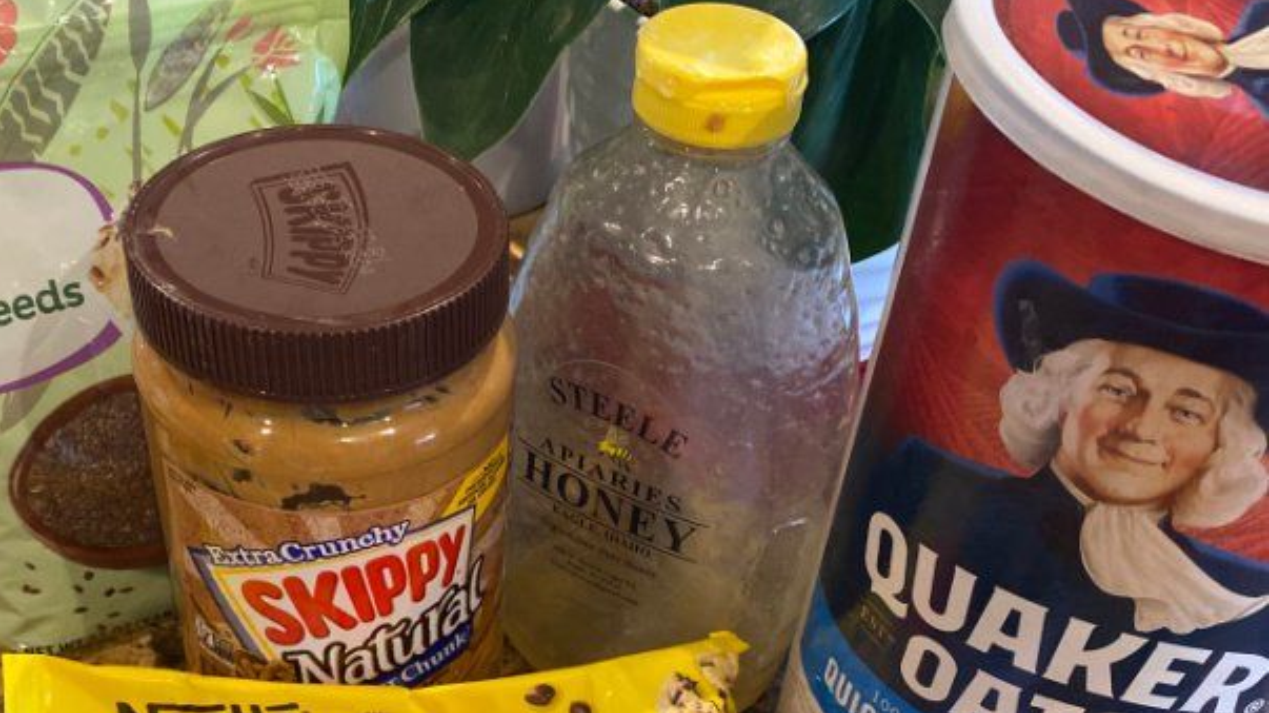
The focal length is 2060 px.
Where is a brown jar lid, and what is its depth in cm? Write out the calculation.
Location: (316, 261)
Edge pixels: (127, 261), (506, 261)
Apparent size = 506 - 127 = 379 px
True size ~ 8.7 cm
Distance = focal length * true size / apparent size = 2060 * 8.7 / 379 = 47.3 cm
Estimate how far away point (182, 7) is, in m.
0.519
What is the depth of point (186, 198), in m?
0.484
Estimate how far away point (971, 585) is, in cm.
44.9
